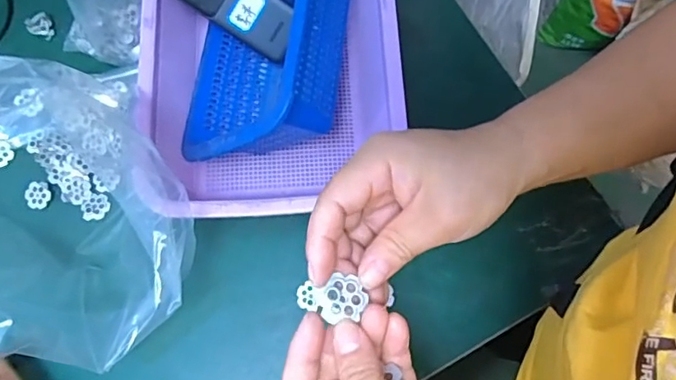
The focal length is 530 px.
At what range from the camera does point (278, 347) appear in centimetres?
46.6

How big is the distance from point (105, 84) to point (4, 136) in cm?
10.7

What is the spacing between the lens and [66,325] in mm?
415

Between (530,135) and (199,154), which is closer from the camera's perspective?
(530,135)

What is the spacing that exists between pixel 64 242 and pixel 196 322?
144 mm

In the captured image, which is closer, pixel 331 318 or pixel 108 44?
pixel 331 318

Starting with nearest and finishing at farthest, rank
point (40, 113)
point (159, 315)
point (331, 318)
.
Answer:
point (331, 318), point (159, 315), point (40, 113)

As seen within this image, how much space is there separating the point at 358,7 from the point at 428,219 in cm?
33.1

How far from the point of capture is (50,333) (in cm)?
40.2

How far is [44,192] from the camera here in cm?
50.1

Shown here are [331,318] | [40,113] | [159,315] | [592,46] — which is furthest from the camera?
[592,46]

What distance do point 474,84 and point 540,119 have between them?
0.908 feet

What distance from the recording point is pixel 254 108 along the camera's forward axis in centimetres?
52.8

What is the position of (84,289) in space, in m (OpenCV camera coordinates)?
(-0.215, 0.084, 0.452)

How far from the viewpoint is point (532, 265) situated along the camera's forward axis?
48.7 cm

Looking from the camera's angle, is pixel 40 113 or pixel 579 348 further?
pixel 40 113

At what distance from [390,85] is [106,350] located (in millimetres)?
313

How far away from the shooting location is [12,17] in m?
0.553

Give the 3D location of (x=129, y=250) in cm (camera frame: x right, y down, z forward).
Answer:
(-18.4, 5.3, 47.0)

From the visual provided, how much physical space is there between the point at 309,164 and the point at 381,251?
0.806 ft

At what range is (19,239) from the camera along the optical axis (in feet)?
1.572

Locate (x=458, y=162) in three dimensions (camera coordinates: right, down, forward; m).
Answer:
(0.058, -0.013, 0.258)

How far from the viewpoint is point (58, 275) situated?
46.2cm
